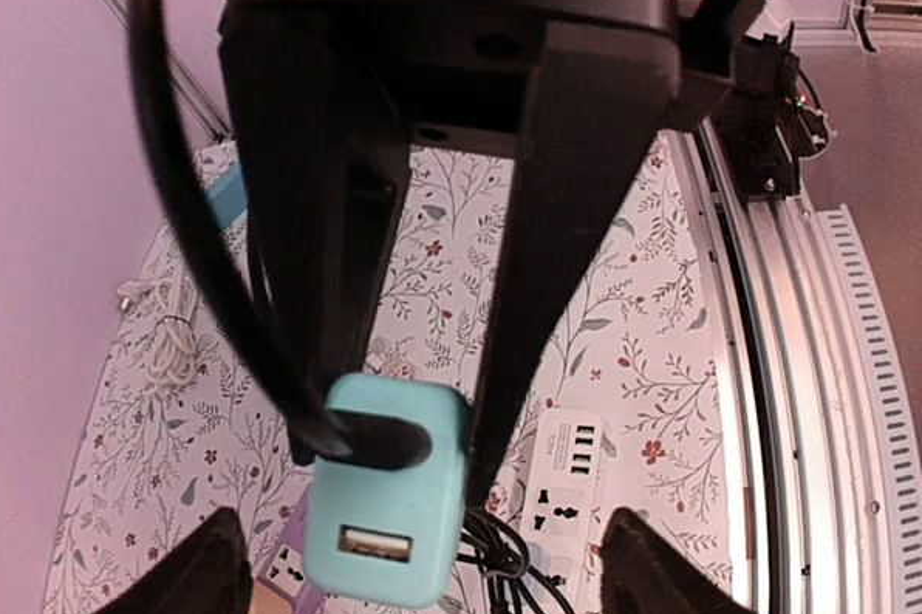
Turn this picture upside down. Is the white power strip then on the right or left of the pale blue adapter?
left

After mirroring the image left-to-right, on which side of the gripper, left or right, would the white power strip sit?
left

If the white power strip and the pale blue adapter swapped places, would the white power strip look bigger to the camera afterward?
yes

